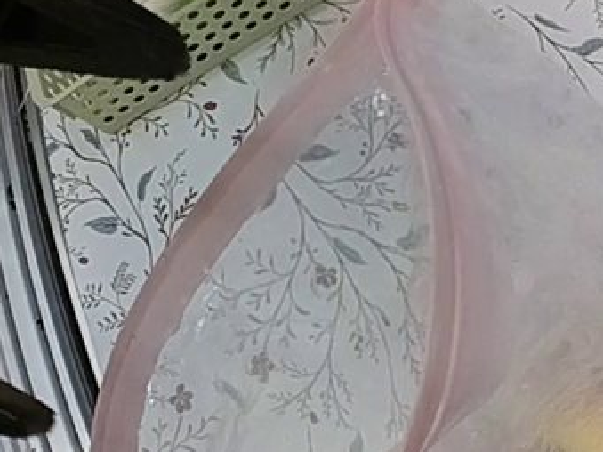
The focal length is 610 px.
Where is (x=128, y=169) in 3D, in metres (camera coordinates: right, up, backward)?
(-0.136, 0.043, -0.463)

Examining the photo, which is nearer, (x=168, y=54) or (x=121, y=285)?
(x=168, y=54)

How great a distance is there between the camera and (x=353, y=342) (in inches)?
14.94

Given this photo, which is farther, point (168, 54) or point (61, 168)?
point (61, 168)

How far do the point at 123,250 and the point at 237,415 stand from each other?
0.151m

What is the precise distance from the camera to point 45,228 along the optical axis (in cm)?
47.4

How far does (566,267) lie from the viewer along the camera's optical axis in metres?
0.344

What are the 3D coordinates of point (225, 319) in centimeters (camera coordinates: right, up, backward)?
(-5.2, -6.3, -40.8)

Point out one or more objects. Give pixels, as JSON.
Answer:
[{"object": "zipper", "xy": [443, 225]}]

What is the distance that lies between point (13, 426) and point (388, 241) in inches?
12.64

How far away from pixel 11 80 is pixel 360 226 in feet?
1.233

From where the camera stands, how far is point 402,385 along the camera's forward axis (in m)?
0.364

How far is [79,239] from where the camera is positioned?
1.509ft

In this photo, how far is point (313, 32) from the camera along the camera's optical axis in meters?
0.450

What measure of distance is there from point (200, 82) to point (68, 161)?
13.2 cm

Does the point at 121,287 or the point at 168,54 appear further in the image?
the point at 121,287

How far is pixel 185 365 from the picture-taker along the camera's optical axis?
407 mm

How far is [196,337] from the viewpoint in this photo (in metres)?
0.410
